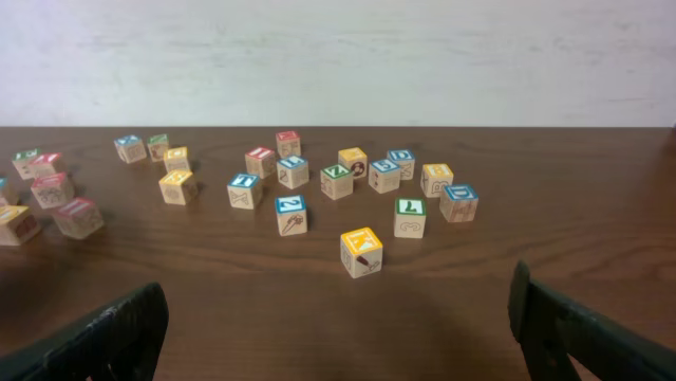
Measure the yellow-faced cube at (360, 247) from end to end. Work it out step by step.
Physical size ≈ 4.0 cm
Endpoints: (355, 231), (368, 273)
Size in the image = √((368 − 355)² + (273 − 231)²) = 44 px
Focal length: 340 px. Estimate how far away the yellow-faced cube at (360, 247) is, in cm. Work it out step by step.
Depth = focal length × physical size ÷ size in the image = 340 × 4.0 ÷ 44 = 30.9 cm
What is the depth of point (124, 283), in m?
0.312
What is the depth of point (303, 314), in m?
0.282
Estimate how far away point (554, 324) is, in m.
0.078
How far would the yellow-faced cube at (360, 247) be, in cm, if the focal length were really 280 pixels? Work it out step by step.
Depth = focal length × physical size ÷ size in the image = 280 × 4.0 ÷ 44 = 25.5 cm
